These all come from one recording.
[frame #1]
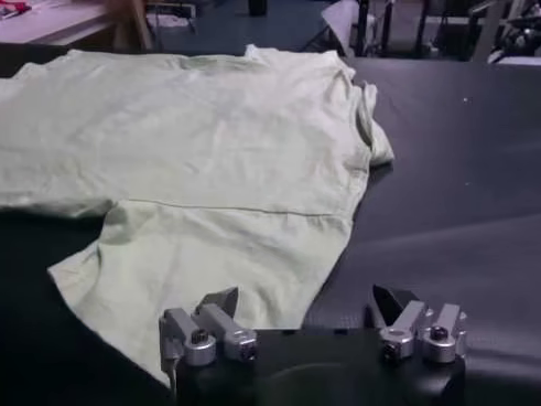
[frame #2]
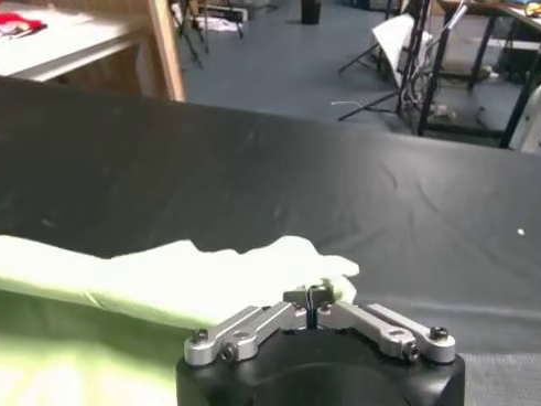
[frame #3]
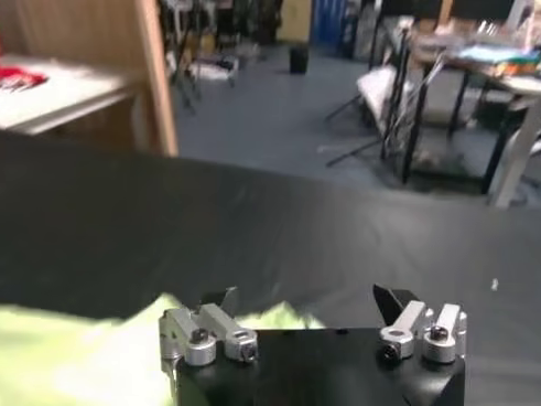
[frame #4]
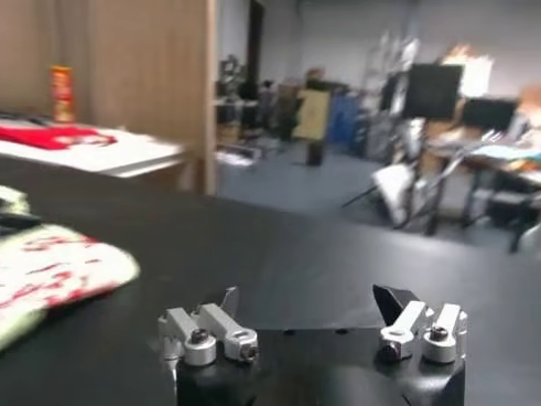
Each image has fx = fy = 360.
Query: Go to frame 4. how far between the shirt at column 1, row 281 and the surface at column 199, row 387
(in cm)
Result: 26.0
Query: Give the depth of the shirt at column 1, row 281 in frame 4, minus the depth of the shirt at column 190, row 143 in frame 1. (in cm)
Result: -9.4
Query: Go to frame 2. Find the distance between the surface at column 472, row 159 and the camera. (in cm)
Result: 44.7
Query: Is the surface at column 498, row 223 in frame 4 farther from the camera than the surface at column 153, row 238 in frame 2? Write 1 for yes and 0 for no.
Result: 1
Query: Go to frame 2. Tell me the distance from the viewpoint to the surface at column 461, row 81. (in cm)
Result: 300.4
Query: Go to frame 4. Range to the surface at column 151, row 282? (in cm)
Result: 39.2
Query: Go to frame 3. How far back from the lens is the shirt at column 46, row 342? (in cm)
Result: 29.7
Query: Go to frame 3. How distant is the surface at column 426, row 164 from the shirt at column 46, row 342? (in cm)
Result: 256.7
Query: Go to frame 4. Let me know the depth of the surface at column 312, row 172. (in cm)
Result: 485.3
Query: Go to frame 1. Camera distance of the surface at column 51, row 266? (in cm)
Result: 27.6
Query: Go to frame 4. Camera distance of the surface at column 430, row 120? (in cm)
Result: 203.9
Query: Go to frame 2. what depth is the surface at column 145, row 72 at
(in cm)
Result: 122.3
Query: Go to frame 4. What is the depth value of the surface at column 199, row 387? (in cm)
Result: 13.6
